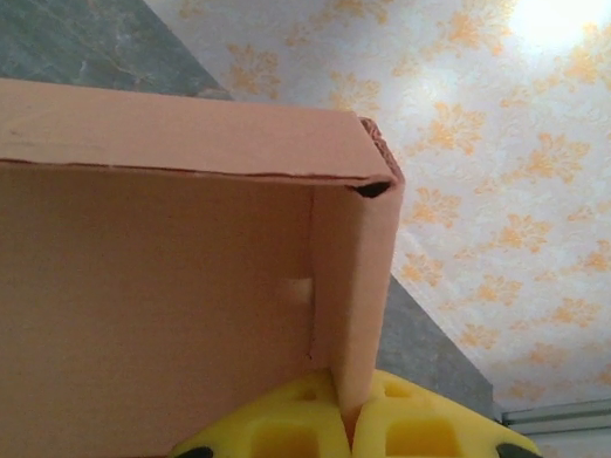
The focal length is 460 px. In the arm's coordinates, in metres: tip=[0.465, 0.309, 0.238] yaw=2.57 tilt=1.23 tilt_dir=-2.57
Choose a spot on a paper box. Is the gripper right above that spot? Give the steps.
Paper box: pixel (146, 293)
Going straight down, the gripper lands at: (142, 432)
Gap right in the picture ~ -0.025 m
Gap up in the picture ~ 0.027 m
Picture right, in the arm's axes = (cos(yaw), sin(yaw)) = (cos(2.57), sin(2.57)) = (-0.841, 0.541)
Picture up, in the arm's axes = (-sin(yaw), cos(yaw)) = (-0.541, -0.841)
Move = gap right * picture right + gap up * picture up = -0.025 * (-0.841, 0.541) + 0.027 * (-0.541, -0.841) = (0.006, -0.036) m
Target = tip + move = (0.465, 0.309) + (0.006, -0.036) = (0.471, 0.273) m
Length of the move = sqrt(0.006**2 + (-0.036)**2) = 0.036 m
Lined up (within 0.02 m)? 0.036 >= 0.02, so no
